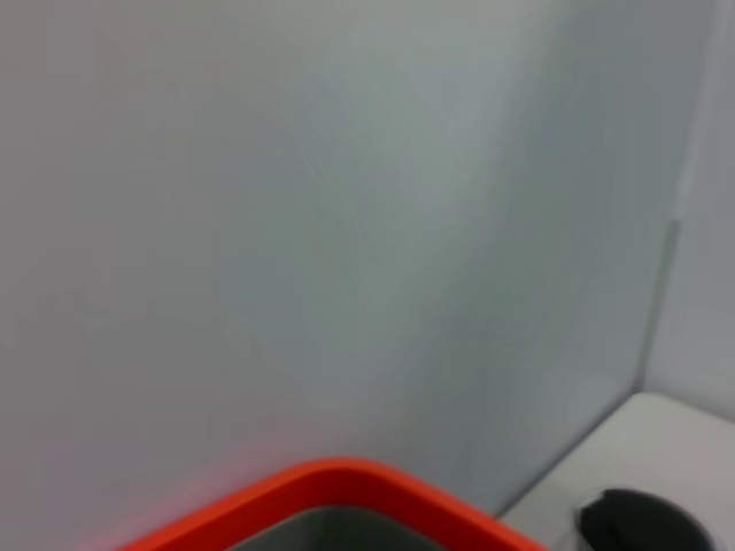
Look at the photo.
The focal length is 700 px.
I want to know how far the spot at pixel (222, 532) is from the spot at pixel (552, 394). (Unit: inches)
15.6 inches.
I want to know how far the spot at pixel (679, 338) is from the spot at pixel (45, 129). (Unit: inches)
29.3 inches.
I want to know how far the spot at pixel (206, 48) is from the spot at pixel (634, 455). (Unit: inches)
24.3 inches.
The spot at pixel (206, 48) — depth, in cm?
25.9 centimeters.
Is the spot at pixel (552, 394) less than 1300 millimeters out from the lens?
Yes.
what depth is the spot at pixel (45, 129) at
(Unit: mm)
223 millimeters.
